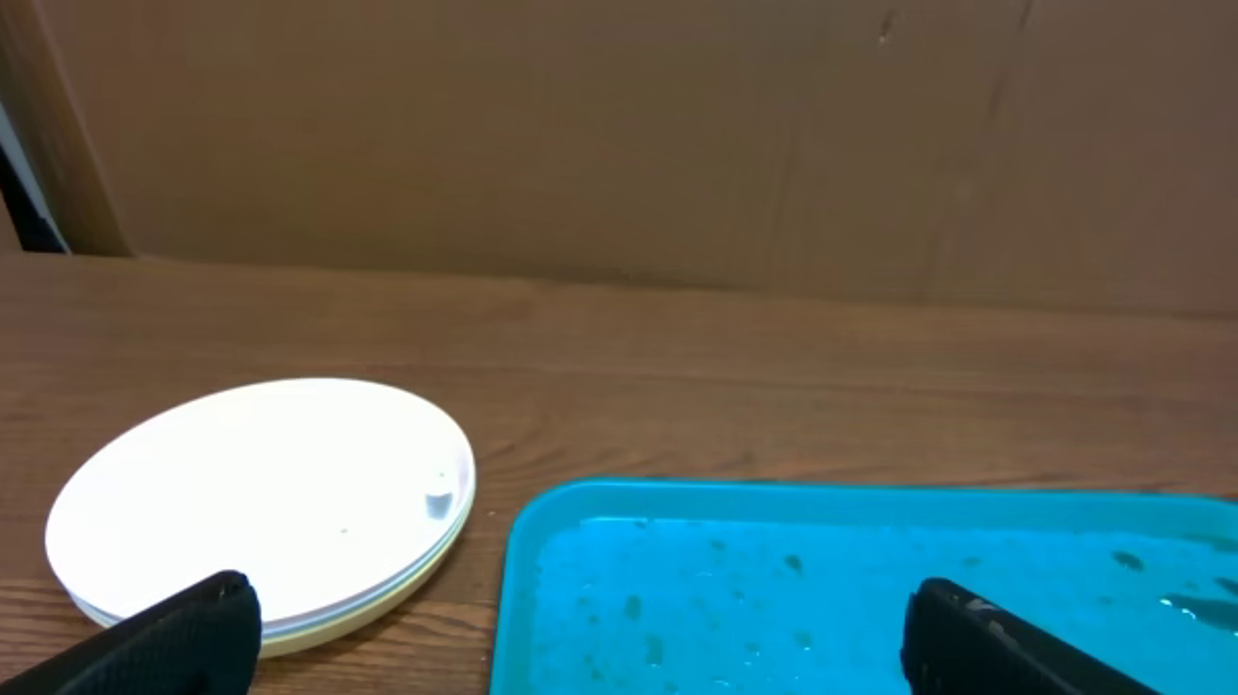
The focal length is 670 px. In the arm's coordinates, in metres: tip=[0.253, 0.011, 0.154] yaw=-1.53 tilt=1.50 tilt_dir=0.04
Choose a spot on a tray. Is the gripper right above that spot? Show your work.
Tray: at (850, 615)
Going straight down, the gripper lands: below the picture
Error right in the picture ≈ 0.130 m
Error up in the picture ≈ 0.138 m
Picture right, in the arm's axes = (cos(yaw), sin(yaw)) = (cos(-1.53), sin(-1.53)) = (0.041, -0.999)
Picture up, in the arm's axes = (-sin(yaw), cos(yaw)) = (0.999, 0.041)
Move = error right × picture right + error up × picture up = 0.130 × (0.041, -0.999) + 0.138 × (0.999, 0.041) = (0.143, -0.124) m
Target = tip + move = (0.253, 0.011) + (0.143, -0.124) = (0.396, -0.113) m
Length of the move = √(0.143² + (-0.124)²) = 0.189 m
Lined up (within 0.02 m)? 0.189 ≥ 0.02, so no
